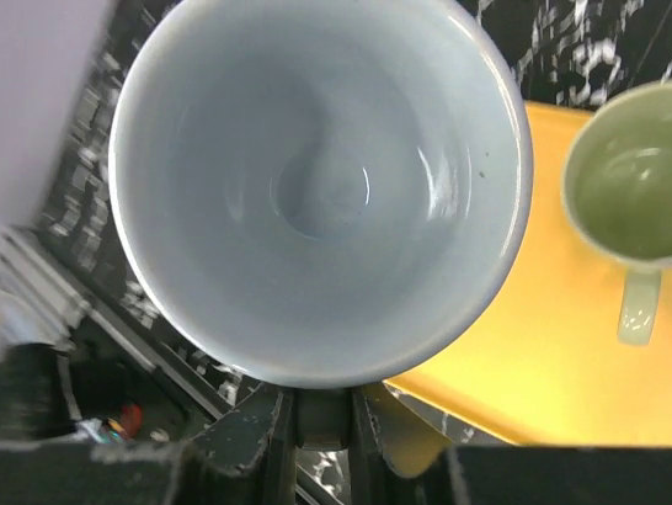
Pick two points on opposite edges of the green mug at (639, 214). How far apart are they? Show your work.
Real size ≈ 12.5 cm
Edge pixels: (639, 86), (639, 344)
Apparent size = 344 − 86 = 258 px
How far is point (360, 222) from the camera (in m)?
0.136
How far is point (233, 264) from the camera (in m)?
0.121
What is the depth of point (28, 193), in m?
0.634
